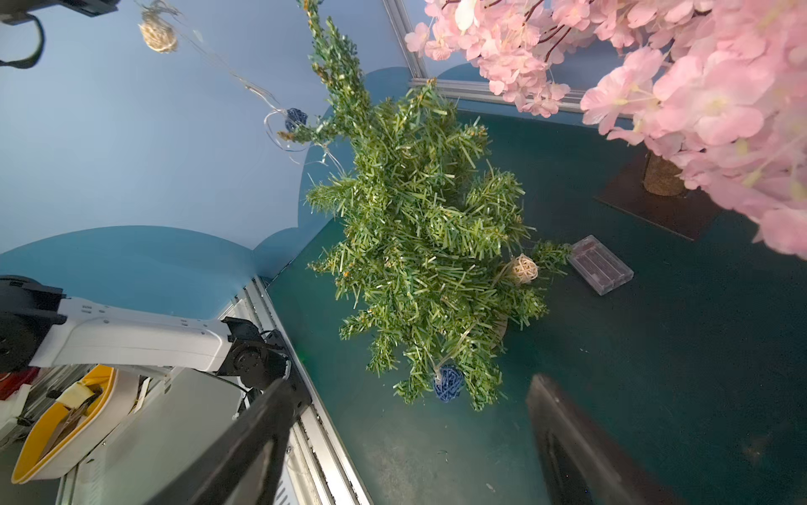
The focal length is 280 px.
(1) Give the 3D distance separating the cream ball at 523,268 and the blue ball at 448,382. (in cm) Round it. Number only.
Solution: 14
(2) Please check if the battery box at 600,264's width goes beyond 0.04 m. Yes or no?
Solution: yes
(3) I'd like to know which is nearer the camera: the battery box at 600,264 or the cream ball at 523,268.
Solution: cream ball
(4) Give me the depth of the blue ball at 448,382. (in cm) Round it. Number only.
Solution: 29
